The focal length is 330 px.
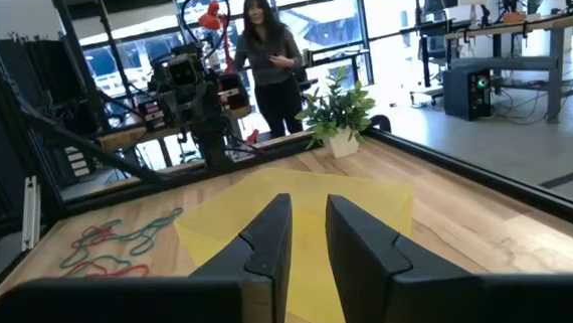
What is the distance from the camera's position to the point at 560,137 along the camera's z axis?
2.569 metres

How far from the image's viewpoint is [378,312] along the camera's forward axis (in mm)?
67

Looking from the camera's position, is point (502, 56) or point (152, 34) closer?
point (502, 56)

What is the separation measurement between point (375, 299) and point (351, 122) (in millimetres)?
615

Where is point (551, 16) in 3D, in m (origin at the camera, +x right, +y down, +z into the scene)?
(2.151, -1.175, 2.625)

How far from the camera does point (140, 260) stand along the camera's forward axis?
478 mm

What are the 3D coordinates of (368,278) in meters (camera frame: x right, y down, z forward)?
(0.018, 0.025, 0.071)

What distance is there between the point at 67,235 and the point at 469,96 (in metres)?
3.546

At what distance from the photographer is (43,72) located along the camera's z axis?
2086 millimetres

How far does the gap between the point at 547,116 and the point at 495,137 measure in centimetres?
52.7

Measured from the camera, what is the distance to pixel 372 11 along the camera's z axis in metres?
4.941

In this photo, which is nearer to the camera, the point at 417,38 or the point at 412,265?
the point at 412,265

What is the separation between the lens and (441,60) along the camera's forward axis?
4693 mm

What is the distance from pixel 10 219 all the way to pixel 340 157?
2.411 ft

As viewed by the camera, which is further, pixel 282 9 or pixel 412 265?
pixel 282 9

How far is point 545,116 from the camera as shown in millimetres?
2961

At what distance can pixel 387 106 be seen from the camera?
15.200 ft

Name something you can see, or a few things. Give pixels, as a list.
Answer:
- person [269, 61]
